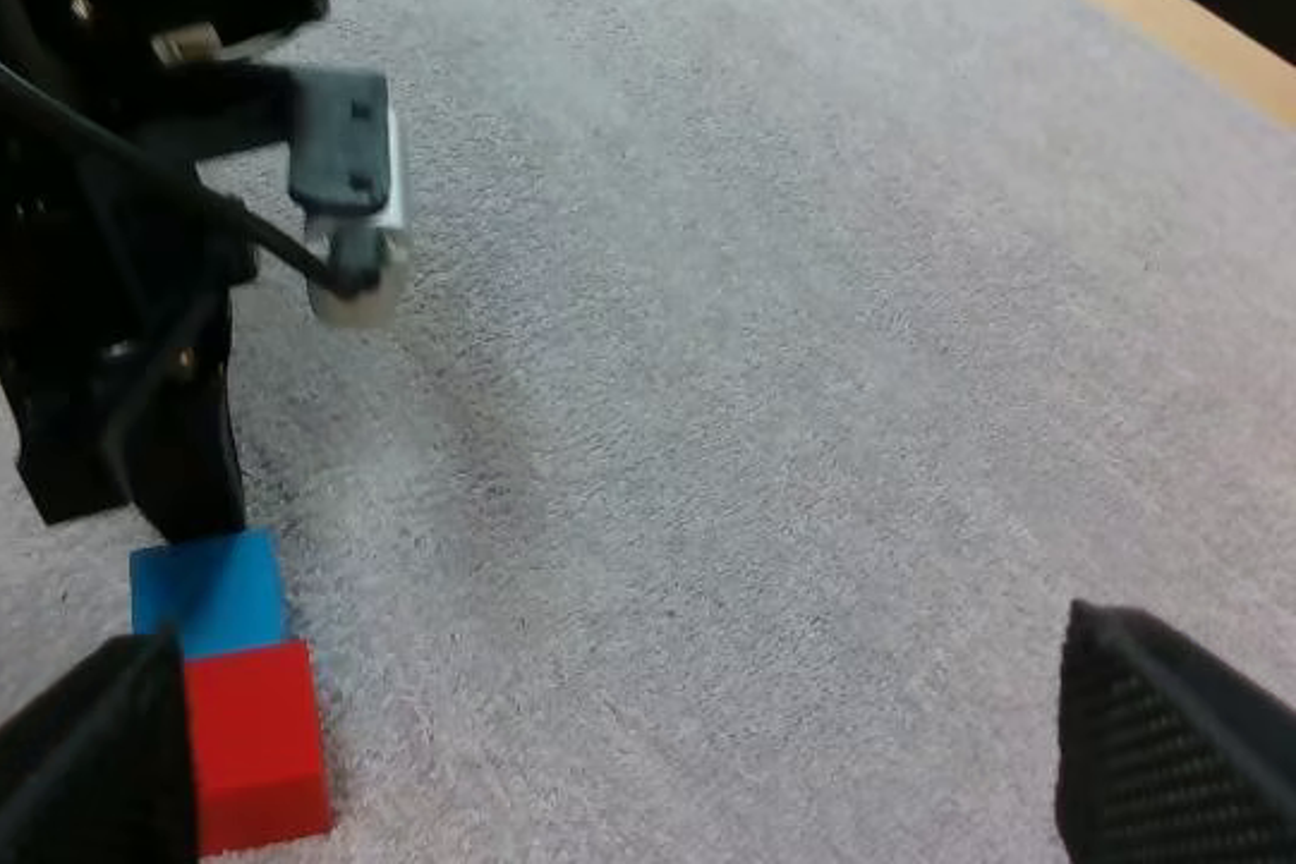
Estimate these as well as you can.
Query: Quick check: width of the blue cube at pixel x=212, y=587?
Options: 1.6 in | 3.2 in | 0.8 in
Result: 1.6 in
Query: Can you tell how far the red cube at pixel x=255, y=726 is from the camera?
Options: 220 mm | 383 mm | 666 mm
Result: 383 mm
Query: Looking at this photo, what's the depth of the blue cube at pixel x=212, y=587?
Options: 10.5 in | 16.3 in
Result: 16.3 in
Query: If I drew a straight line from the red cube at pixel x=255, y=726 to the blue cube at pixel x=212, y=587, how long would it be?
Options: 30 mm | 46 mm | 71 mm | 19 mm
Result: 46 mm
